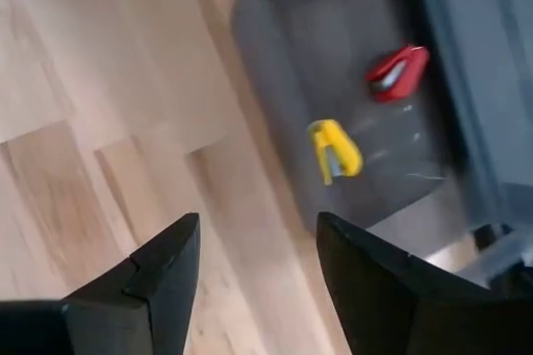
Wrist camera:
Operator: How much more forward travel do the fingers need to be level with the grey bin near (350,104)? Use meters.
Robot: roughly 0.133 m
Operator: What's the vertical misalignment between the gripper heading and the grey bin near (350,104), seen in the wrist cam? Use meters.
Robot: up: 0.016 m
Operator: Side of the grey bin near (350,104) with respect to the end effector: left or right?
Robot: right
